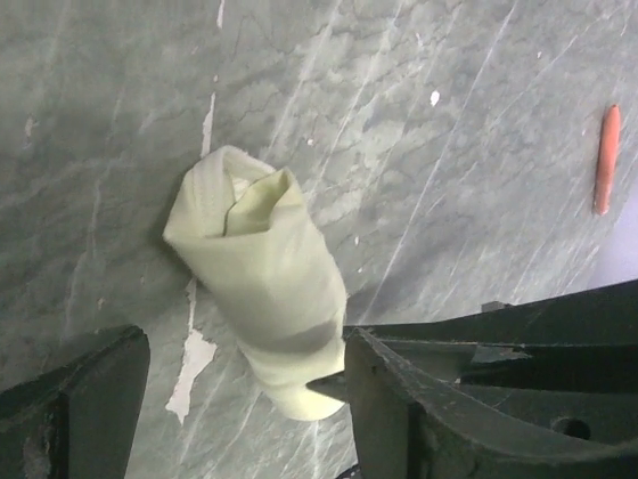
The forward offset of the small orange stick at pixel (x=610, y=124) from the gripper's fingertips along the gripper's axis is 250 millimetres.
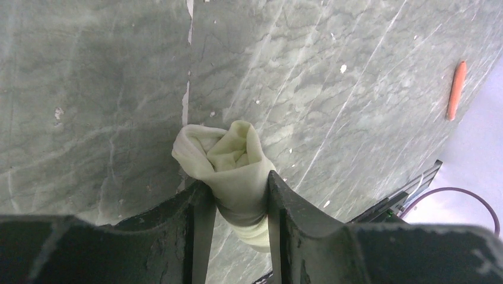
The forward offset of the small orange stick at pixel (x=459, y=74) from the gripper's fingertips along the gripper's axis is 202 millimetres.
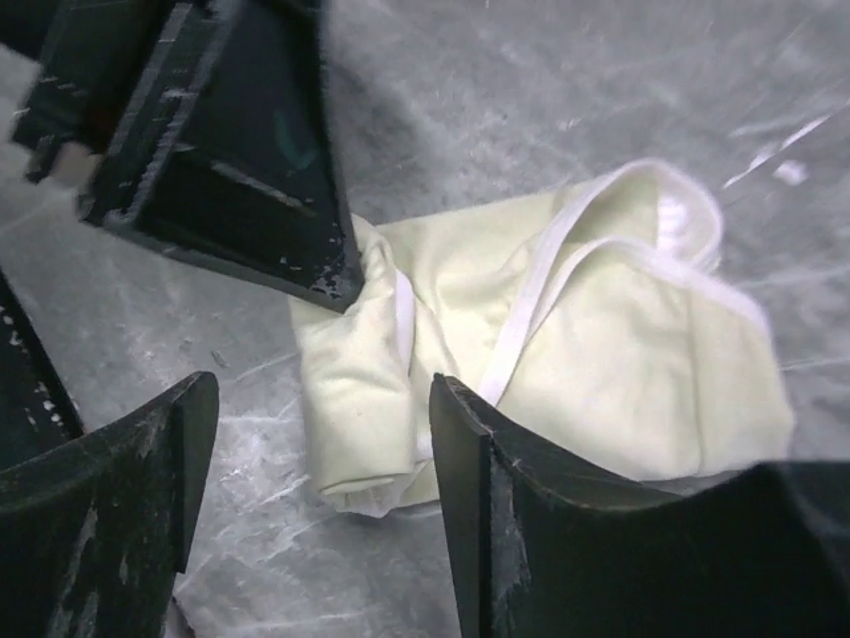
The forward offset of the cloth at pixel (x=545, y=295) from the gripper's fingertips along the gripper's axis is 42 millimetres.
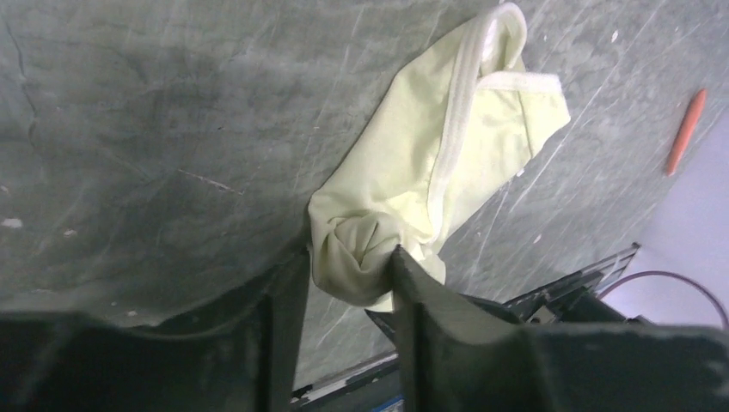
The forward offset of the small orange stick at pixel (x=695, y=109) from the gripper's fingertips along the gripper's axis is 250 millimetres.
